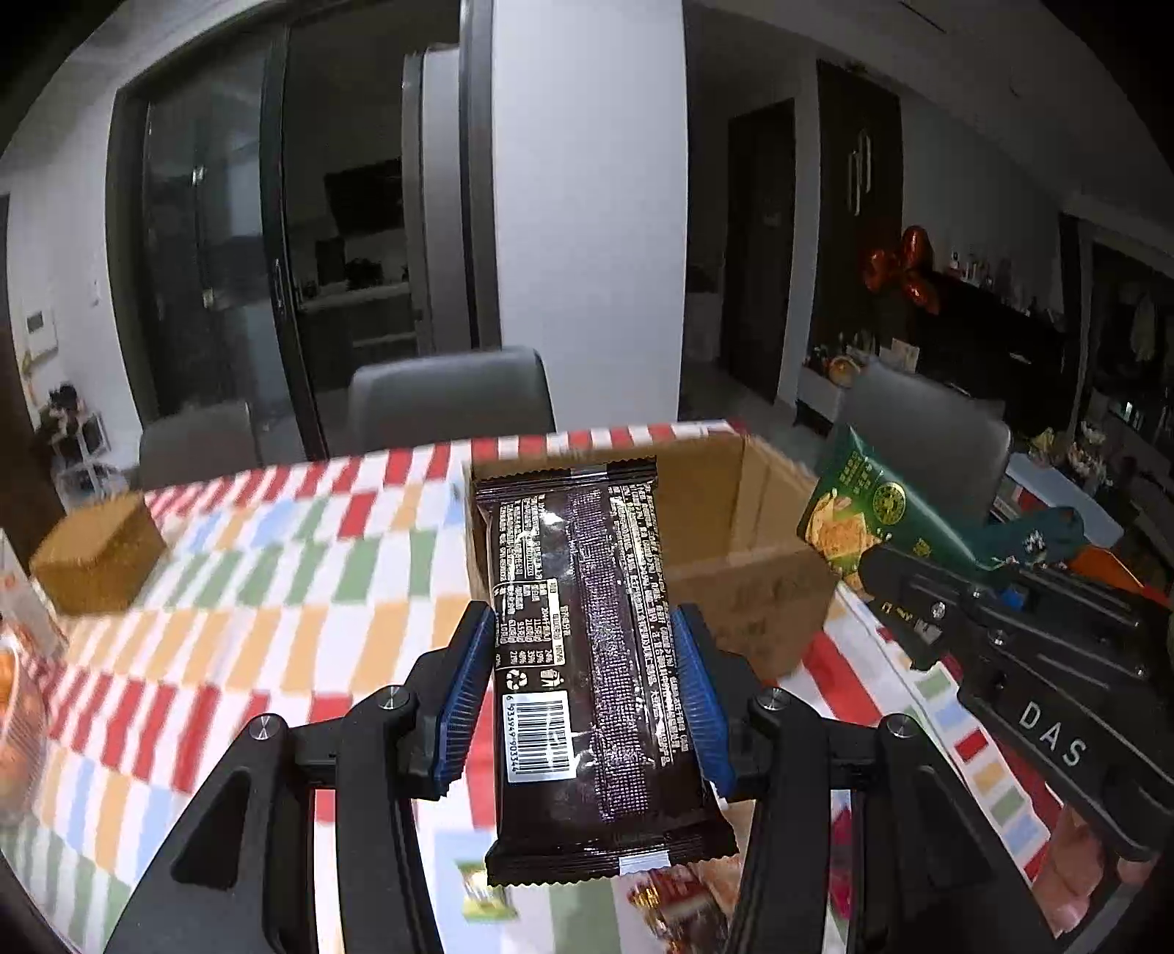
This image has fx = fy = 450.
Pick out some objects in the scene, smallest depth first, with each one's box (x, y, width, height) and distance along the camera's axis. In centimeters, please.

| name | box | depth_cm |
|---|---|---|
| open cardboard box | [466, 433, 372, 247] | 38.9 |
| gray chair | [819, 361, 192, 166] | 58.7 |
| gray chair | [349, 348, 206, 106] | 77.2 |
| red balloon | [902, 271, 38, 44] | 177.5 |
| red balloon | [900, 225, 33, 45] | 181.1 |
| red balloon | [864, 249, 33, 45] | 186.0 |

